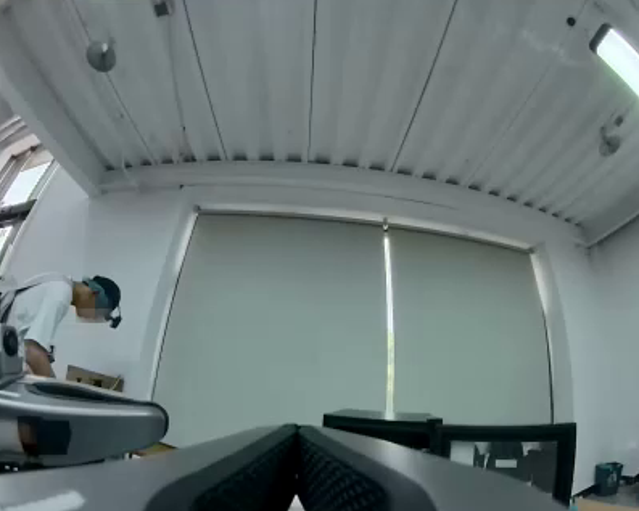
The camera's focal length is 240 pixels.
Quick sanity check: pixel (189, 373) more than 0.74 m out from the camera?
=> yes
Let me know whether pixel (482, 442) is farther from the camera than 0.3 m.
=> yes
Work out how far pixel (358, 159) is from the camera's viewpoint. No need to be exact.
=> 2.0 m
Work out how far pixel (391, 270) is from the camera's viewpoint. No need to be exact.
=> 1.9 m
